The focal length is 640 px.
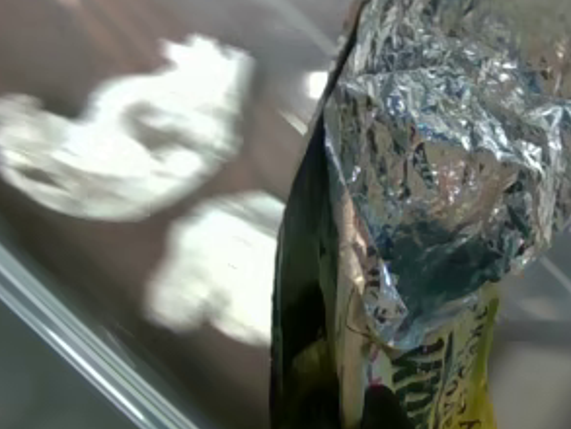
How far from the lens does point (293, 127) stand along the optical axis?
282 mm

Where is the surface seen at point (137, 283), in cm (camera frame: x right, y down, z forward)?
(-5.8, 2.7, 25.8)

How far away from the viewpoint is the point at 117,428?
24.7 centimetres

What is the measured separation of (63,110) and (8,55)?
0.032 meters

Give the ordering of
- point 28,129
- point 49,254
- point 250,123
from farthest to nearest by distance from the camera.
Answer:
point 250,123 → point 49,254 → point 28,129

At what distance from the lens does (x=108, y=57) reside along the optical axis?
0.274 m

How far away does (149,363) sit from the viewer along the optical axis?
0.831ft

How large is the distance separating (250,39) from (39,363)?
159 mm

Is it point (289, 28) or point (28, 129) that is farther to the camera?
point (289, 28)

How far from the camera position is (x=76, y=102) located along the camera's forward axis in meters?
0.267

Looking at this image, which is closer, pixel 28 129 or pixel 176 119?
pixel 28 129

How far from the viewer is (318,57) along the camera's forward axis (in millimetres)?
290

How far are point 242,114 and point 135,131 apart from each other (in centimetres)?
4.8

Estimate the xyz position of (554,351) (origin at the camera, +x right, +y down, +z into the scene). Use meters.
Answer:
(0.124, 0.064, 0.284)

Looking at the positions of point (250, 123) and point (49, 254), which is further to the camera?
point (250, 123)

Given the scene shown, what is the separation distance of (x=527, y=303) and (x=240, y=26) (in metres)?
0.183

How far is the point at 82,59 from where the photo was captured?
0.891 feet

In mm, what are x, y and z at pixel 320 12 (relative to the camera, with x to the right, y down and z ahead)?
(17, -95, 296)

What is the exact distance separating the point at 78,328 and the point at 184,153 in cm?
8.0

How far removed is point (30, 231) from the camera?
0.837 ft

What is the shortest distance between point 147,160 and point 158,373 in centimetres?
8.3

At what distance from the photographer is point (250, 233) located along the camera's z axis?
0.883 feet

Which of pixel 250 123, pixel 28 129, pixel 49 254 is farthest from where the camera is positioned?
pixel 250 123
